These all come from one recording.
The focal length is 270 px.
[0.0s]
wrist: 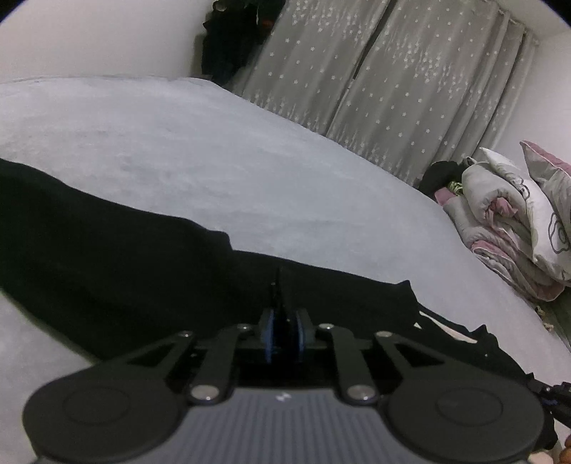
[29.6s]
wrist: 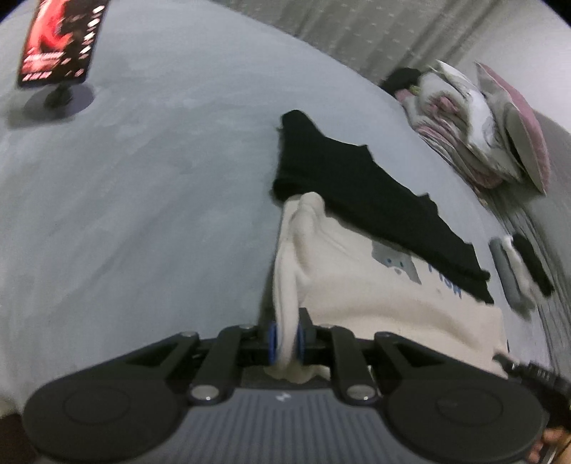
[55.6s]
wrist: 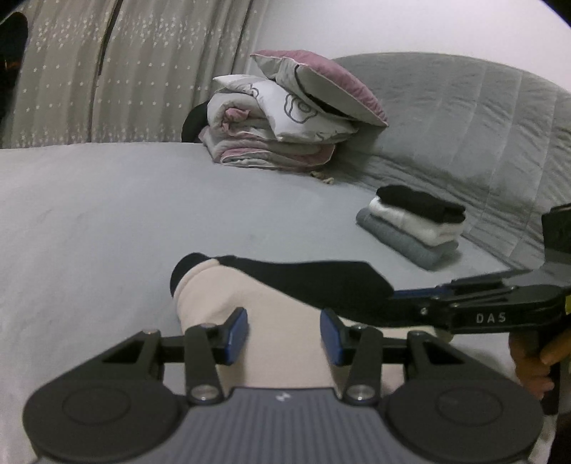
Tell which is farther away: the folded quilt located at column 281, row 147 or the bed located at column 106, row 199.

The folded quilt

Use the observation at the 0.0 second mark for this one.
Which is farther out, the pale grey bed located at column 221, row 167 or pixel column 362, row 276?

The pale grey bed located at column 221, row 167

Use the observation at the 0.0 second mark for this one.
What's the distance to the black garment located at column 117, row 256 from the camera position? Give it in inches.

5.8 in

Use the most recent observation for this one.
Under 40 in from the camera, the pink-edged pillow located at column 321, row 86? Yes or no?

Yes

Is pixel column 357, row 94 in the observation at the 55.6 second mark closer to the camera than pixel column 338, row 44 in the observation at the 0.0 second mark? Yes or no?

Yes

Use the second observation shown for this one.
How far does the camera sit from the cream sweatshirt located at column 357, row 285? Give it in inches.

7.3 in

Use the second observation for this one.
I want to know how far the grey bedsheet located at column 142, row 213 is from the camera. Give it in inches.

6.1 in

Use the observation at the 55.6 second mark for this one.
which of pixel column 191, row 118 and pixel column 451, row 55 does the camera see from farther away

Pixel column 191, row 118

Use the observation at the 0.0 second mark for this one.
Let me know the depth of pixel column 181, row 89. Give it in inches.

32.7 in

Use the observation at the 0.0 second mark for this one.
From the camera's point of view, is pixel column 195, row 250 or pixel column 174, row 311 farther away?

Pixel column 195, row 250

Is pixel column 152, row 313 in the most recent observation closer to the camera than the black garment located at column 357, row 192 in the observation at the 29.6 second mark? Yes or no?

Yes

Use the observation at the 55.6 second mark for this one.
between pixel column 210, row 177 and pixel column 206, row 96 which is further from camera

Pixel column 206, row 96

